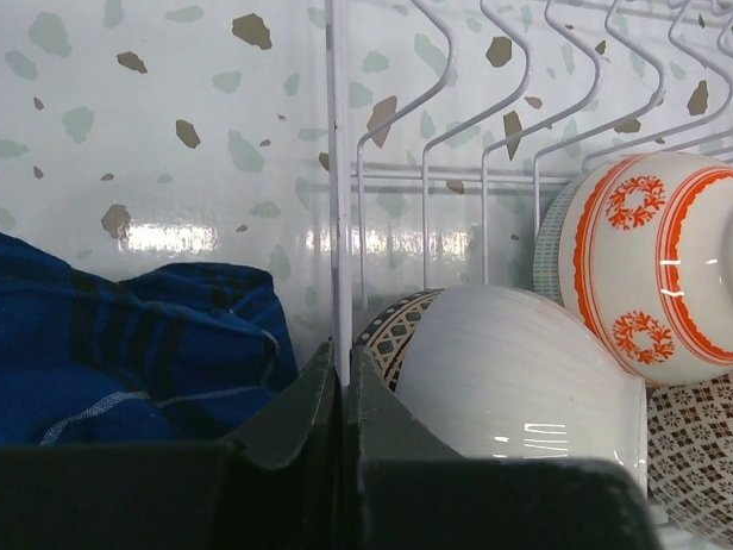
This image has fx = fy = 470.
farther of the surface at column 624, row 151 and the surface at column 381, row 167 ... the surface at column 624, row 151
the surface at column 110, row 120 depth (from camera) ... 20 centimeters
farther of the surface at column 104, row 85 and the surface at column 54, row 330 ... the surface at column 104, row 85
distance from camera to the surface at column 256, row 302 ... 20 centimeters
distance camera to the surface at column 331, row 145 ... 23 centimeters
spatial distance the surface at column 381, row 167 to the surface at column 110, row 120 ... 12 centimeters
